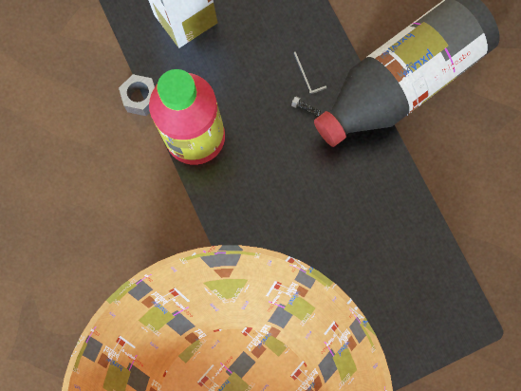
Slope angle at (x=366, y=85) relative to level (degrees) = 29
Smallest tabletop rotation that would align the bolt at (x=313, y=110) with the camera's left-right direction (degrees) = 28
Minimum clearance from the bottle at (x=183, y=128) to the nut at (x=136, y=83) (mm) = 20
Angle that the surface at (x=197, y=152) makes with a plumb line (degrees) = 0
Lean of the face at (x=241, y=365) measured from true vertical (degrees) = 90
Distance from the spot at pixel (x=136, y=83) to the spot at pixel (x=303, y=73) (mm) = 159
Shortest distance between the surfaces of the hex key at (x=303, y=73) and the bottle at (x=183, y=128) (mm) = 88
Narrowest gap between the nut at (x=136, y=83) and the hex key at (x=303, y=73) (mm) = 136
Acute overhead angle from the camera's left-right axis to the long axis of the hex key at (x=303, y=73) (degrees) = 70
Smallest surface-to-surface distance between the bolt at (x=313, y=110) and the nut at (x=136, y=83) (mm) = 125
